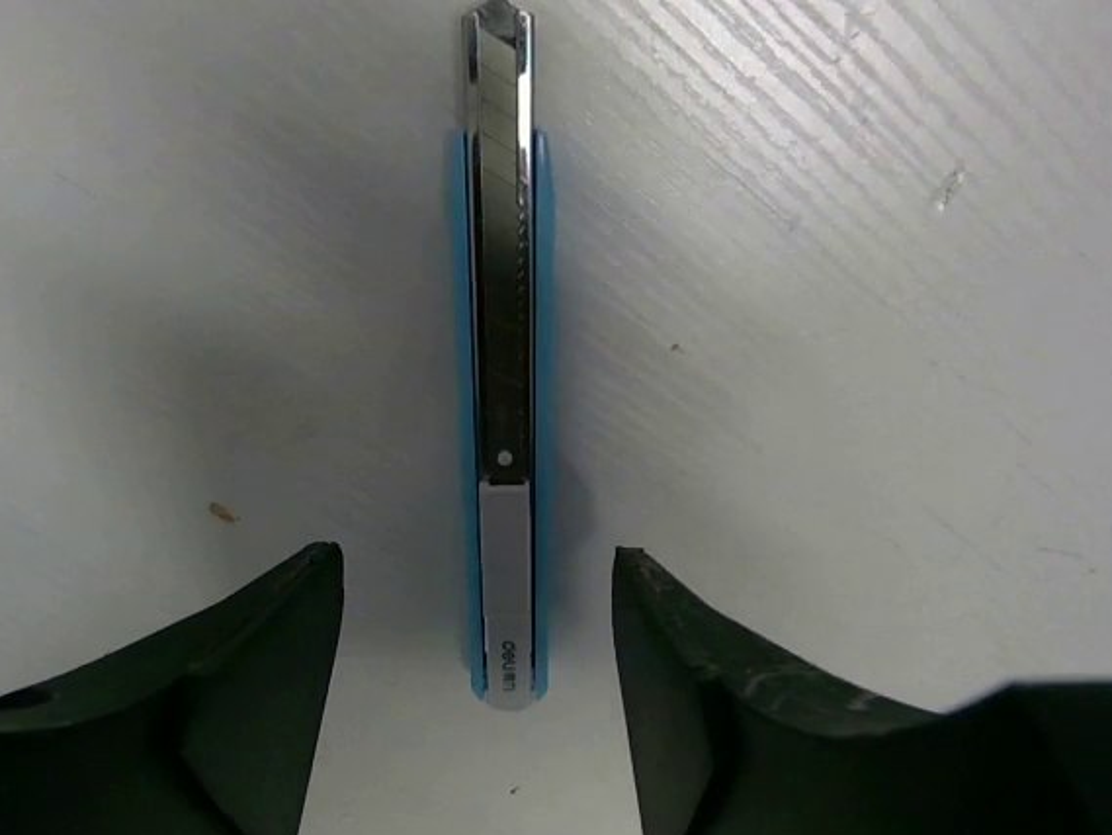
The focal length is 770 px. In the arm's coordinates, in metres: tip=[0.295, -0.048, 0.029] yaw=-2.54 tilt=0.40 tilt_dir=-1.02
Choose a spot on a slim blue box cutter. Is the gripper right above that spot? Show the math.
Slim blue box cutter: pixel (505, 392)
Where the gripper would land: (474, 543)
Error right in the picture ≈ 0.007 m
Error up in the picture ≈ 0.033 m
Picture right, in the arm's axes = (cos(yaw), sin(yaw)) = (cos(-2.54), sin(-2.54)) = (-0.824, -0.566)
Picture up, in the arm's axes = (-sin(yaw), cos(yaw)) = (0.566, -0.824)
Move = error right · picture right + error up · picture up = 0.007 · (-0.824, -0.566) + 0.033 · (0.566, -0.824) = (0.013, -0.031) m
New position = tip + move = (0.295, -0.048) + (0.013, -0.031) = (0.308, -0.079) m
Distance to move = √(0.013² + (-0.031)²) = 0.034 m
Lined up (within 0.02 m)? 0.034 ≥ 0.02, so no
